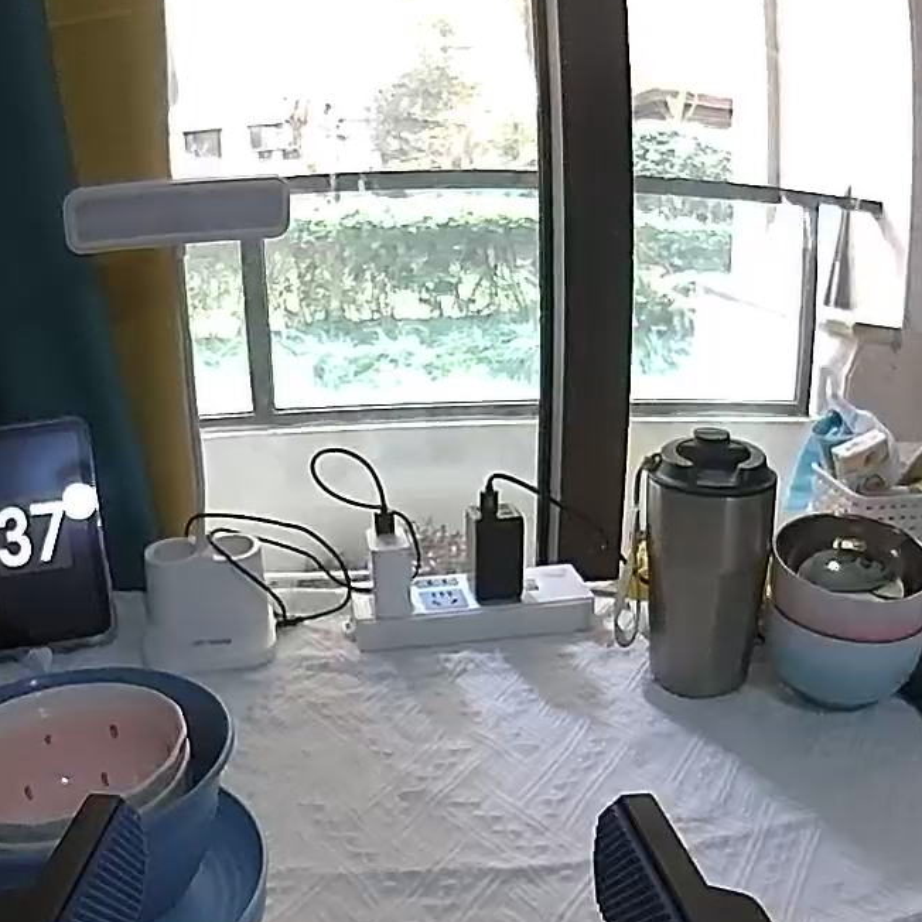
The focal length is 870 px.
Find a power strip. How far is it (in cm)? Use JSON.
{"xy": [557, 600], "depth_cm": 65.3}
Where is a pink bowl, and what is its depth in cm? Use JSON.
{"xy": [14, 772], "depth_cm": 39.5}
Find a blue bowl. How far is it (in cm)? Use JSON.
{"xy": [180, 829], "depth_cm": 32.9}
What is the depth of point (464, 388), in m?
2.081
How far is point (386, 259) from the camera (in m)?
1.954
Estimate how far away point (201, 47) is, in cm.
148.9
